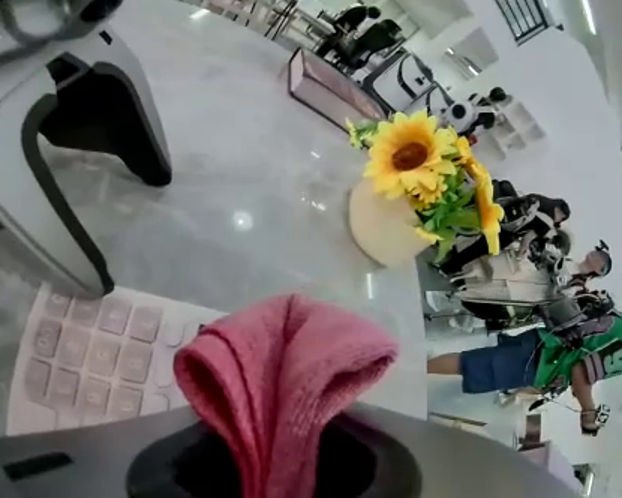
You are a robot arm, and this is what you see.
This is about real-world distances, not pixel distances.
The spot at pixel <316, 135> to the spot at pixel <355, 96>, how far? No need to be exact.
roughly 17 centimeters

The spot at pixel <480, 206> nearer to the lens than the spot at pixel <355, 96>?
yes

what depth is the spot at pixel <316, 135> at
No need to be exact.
roughly 33 centimeters

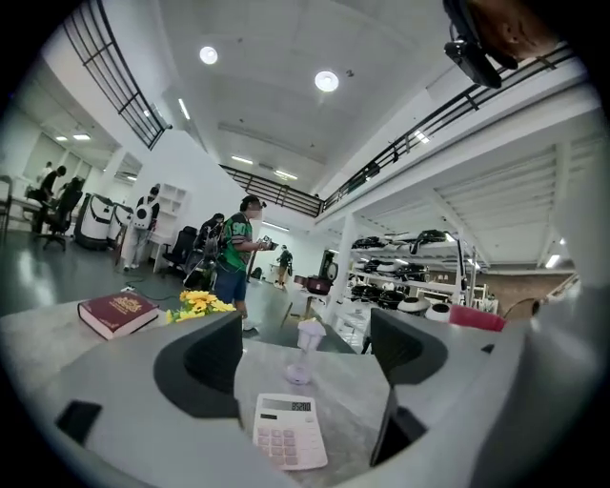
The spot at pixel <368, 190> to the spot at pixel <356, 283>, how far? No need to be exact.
roughly 188 centimeters

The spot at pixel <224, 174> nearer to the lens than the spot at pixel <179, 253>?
no

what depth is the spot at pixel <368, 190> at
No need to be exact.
roughly 260 centimeters

